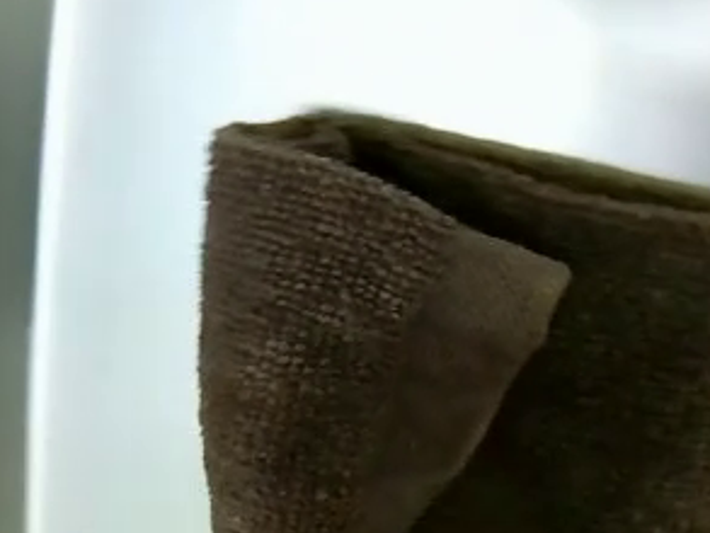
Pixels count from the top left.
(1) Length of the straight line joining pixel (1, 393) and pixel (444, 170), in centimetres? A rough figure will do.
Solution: 11cm
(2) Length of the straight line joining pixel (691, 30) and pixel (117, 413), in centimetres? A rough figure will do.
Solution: 13cm
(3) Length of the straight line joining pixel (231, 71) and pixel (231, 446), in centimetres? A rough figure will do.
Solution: 7cm
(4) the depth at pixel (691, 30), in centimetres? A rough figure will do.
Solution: 13cm
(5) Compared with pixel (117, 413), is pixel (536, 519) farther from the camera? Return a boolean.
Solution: False
